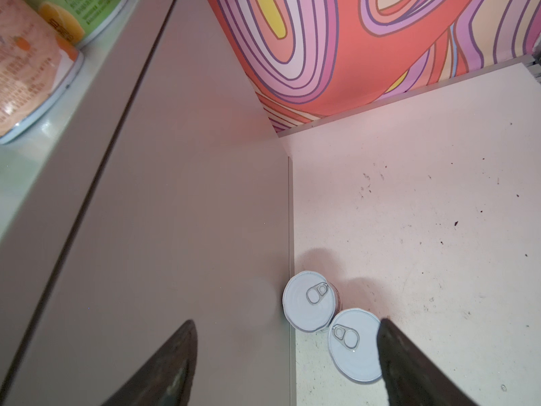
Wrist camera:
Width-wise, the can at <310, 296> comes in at 3 inches.
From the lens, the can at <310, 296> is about 12 inches away.
